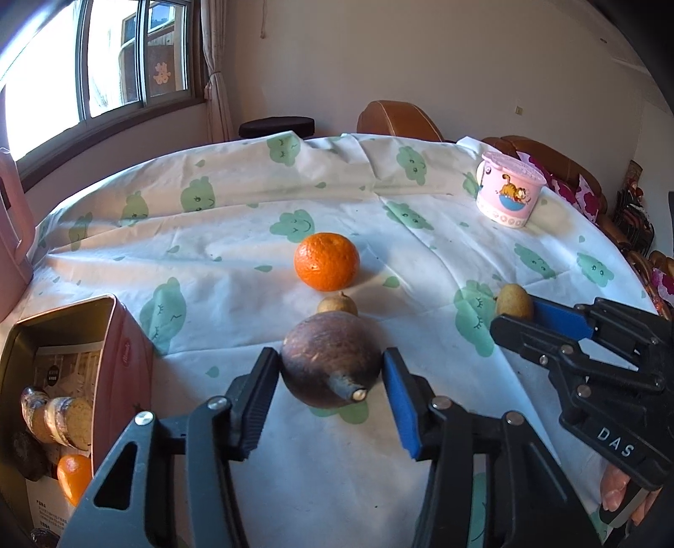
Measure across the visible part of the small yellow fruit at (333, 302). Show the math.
Physical size: about 2.1 cm
Edges: (320, 301), (355, 304)
Apparent size = sqrt((355 - 320)^2 + (304 - 301)^2) = 35 px
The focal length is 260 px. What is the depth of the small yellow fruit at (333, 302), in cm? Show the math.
Depth = focal length * physical size / apparent size = 260 * 2.1 / 35 = 15.6 cm
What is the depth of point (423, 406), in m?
0.075
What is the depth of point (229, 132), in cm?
179.2
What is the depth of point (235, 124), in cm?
187.7
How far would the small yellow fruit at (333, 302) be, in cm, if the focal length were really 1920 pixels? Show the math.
Depth = focal length * physical size / apparent size = 1920 * 2.1 / 35 = 115.2 cm
